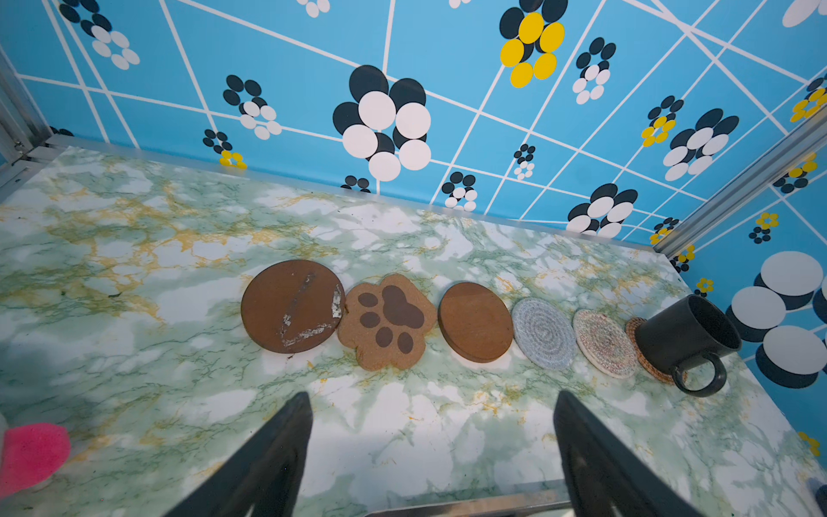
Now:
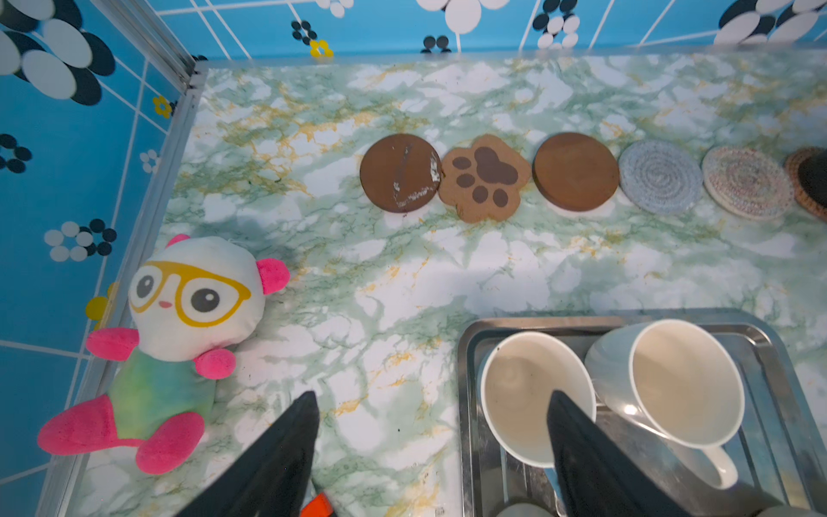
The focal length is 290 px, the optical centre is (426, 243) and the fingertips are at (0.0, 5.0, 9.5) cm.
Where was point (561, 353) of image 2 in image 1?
out of view
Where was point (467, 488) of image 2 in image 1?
out of view
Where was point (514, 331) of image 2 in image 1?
out of view
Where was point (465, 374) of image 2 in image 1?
out of view
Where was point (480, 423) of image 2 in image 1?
out of view
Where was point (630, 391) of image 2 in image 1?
out of view
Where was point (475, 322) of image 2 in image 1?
[365, 515]
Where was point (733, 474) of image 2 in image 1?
out of view
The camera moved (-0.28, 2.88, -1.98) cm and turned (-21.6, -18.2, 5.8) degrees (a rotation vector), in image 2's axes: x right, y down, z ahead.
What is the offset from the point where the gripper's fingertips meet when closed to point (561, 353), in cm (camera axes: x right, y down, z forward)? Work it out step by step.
In image 1: out of view, so can't triangulate
Estimated depth ≈ 23.3 cm
Right of the camera ≈ 10.7 cm
Down from the camera ≈ 8.4 cm
From the fingertips = (right, down, depth) − fingertips = (10.7, 8.4, 23.3) − (0.0, 5.0, 9.5) = (10.7, 3.4, 13.8) cm
Is that point where the fingertips would close? no
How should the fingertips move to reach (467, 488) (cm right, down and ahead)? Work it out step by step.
In image 1: out of view, so can't triangulate
Estimated depth ≈ 28.0 cm
Right of the camera ≈ 3.9 cm
Down from the camera ≈ 22.3 cm
From the fingertips = (right, down, depth) − fingertips = (3.9, 22.3, 28.0) − (0.0, 5.0, 9.5) = (3.9, 17.3, 18.5) cm
Is that point where the fingertips would close? no
